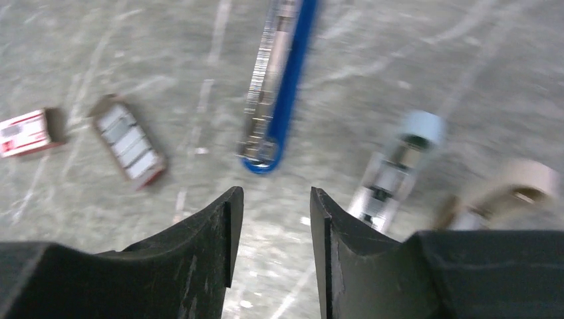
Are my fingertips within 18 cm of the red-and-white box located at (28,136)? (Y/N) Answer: N
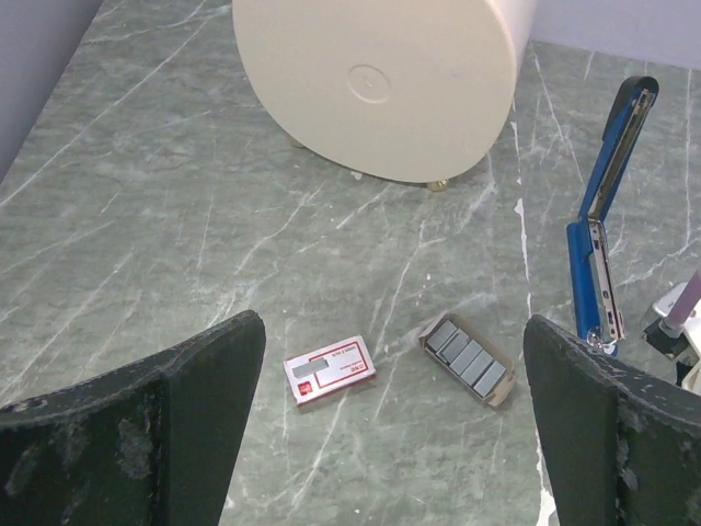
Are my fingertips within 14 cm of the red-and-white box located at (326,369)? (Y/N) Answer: N
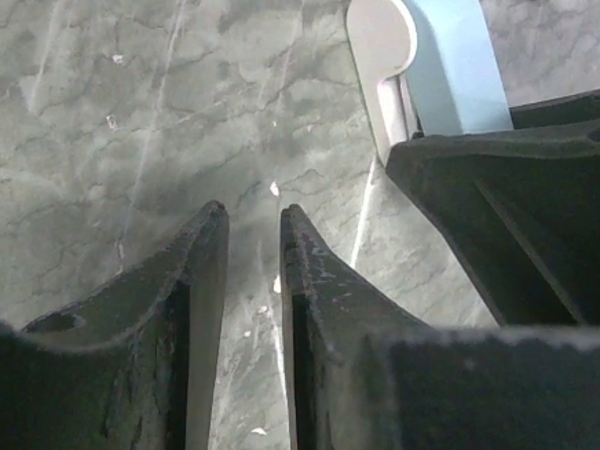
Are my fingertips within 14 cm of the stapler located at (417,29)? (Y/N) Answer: Y
